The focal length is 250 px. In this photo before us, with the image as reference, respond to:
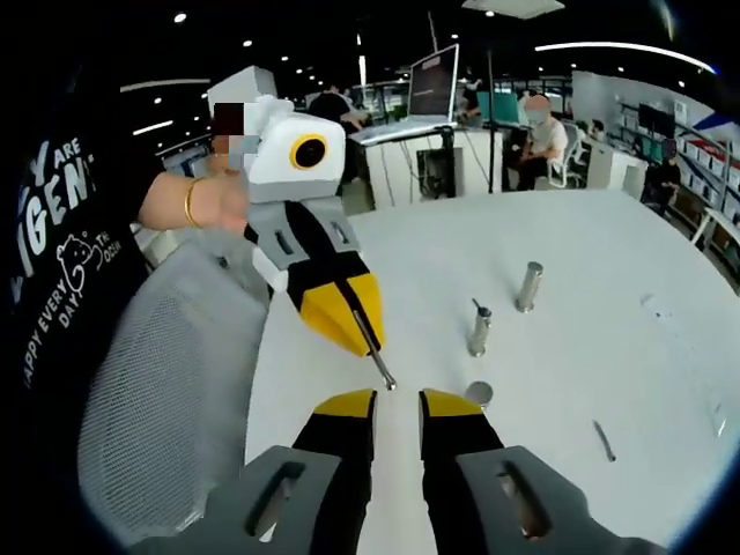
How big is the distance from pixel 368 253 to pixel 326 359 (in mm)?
212

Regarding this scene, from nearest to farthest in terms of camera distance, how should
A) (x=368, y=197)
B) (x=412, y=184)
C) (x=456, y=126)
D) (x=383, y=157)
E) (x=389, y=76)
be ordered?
(x=456, y=126) → (x=383, y=157) → (x=412, y=184) → (x=368, y=197) → (x=389, y=76)

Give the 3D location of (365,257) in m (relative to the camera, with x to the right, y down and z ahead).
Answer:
(-0.032, -0.044, 0.418)

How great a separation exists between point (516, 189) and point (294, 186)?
2489 millimetres

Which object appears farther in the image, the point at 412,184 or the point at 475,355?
the point at 412,184

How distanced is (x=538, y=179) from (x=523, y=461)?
8.144 feet

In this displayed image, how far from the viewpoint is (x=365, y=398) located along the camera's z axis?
0.326ft

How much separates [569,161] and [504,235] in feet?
10.903

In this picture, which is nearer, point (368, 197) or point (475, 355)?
point (475, 355)

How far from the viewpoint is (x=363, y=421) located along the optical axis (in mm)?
80

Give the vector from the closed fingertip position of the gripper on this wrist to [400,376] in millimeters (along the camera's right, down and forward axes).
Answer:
(12, 35, 115)

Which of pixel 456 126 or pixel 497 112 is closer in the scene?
pixel 456 126

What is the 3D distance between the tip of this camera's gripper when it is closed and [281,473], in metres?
0.084

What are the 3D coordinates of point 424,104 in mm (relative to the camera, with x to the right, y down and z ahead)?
(128, -567, 624)

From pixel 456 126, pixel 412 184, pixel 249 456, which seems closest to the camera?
pixel 249 456

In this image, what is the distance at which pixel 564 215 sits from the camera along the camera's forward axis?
0.449 m

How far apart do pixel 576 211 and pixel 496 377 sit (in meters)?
0.528

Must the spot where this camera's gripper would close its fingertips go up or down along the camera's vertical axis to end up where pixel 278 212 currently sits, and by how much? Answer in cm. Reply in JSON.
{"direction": "up", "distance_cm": 11.3}

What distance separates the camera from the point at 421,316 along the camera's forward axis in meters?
0.299

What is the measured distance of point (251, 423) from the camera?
208mm

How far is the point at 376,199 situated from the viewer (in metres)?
2.070

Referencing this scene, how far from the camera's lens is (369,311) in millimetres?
145

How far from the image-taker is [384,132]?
1.882 ft

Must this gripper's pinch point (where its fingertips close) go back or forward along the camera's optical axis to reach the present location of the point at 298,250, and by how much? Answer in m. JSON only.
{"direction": "forward", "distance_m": 0.023}

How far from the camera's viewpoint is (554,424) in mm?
160

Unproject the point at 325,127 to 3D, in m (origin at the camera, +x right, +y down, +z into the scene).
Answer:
(-0.040, -0.105, 0.139)

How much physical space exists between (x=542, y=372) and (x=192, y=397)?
404mm
